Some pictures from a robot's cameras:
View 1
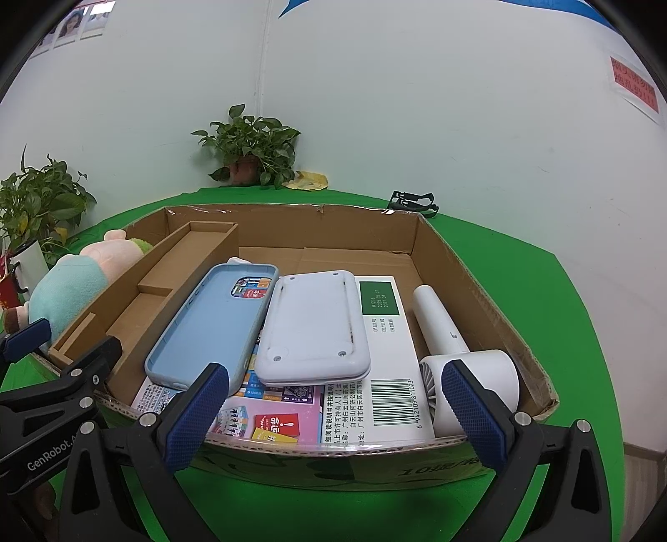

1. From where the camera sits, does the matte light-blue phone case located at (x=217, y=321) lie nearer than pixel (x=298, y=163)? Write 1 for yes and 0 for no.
1
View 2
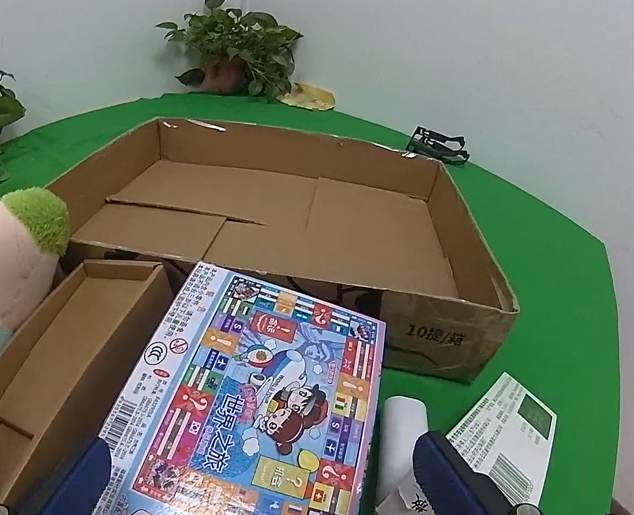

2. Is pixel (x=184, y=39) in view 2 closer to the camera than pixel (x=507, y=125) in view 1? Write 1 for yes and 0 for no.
0
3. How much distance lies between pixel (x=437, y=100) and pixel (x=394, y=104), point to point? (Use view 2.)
0.148 m.
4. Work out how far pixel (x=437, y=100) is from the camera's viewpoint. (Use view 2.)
1.045 m.
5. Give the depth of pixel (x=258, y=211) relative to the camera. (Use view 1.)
0.388 m.
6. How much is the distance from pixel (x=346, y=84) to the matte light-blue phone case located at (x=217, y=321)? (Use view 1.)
1.056 m.
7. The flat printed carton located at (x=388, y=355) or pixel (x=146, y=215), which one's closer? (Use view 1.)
The flat printed carton located at (x=388, y=355).
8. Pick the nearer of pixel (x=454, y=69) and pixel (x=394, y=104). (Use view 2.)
Pixel (x=454, y=69).
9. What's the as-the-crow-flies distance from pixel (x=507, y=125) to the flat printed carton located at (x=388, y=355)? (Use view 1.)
0.855 m.
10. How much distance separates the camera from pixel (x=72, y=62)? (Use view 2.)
0.848 m.
